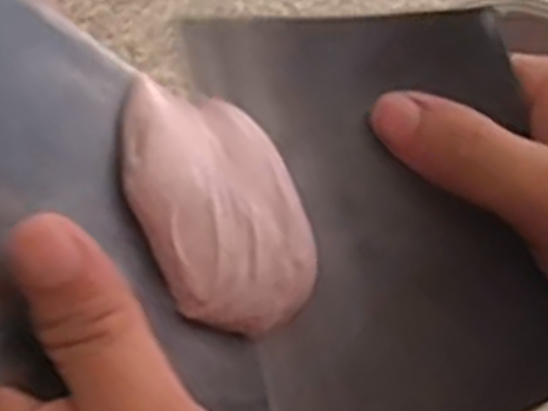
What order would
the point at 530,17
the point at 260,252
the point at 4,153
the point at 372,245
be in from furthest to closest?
the point at 530,17 → the point at 372,245 → the point at 260,252 → the point at 4,153

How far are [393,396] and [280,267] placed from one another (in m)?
0.055

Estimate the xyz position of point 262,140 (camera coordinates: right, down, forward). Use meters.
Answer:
(-0.003, -0.018, 0.291)

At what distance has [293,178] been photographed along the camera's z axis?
299 millimetres

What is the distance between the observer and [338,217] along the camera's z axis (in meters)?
0.302

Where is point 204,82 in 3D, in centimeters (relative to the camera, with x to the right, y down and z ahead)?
(-2.0, -3.6, 29.9)

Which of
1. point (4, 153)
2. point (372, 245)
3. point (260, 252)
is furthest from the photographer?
point (372, 245)

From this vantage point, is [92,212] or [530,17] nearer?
[92,212]

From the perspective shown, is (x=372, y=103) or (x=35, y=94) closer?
(x=35, y=94)

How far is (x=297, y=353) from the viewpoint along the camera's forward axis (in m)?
0.293

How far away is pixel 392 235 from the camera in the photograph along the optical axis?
304 millimetres

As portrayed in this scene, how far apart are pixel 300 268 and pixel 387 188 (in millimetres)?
43

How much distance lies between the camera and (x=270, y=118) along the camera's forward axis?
0.992 feet

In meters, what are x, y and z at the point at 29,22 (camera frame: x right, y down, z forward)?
(-0.062, -0.046, 0.261)

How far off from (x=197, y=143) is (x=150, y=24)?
2.869 feet

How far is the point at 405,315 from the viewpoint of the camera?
30.3cm

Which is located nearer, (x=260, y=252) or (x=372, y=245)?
(x=260, y=252)

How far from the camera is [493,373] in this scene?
30.3cm

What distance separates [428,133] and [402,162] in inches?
0.59

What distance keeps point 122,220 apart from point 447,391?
0.108 m

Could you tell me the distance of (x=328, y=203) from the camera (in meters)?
0.302

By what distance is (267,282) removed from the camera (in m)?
0.276

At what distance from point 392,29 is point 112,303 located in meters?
0.129
